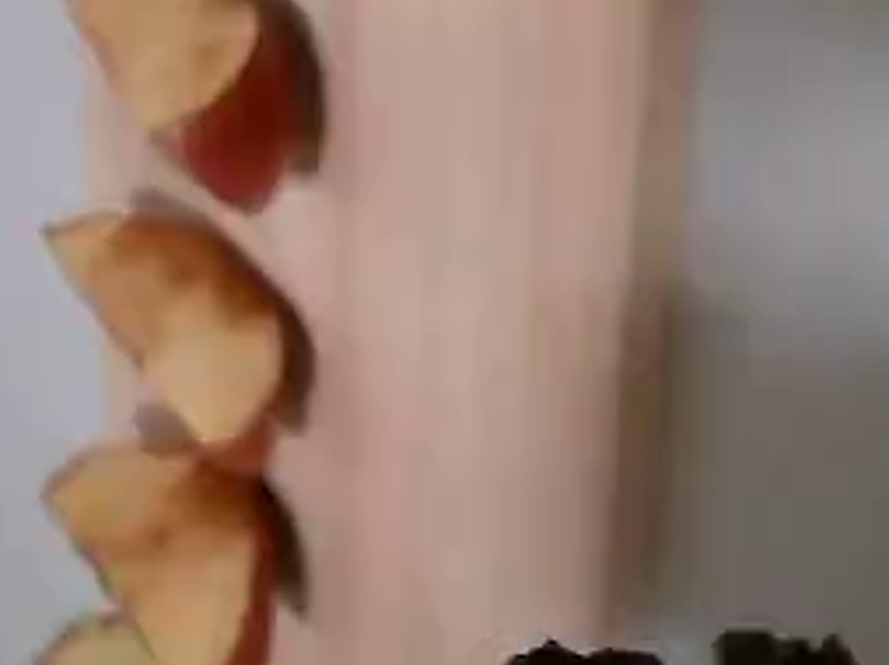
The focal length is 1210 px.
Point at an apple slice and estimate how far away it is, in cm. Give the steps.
Position in the image: (169, 285)
Endpoints: (128, 354), (244, 259)
Span in pixels = √((244 - 128)² + (354 - 259)²) = 150 px
Real span ≈ 1.9 cm
Depth = focal length · real span / span in pixels = 1210 · 1.9 / 150 = 15.3 cm
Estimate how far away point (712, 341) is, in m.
0.113
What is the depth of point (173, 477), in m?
0.168
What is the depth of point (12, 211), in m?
0.260
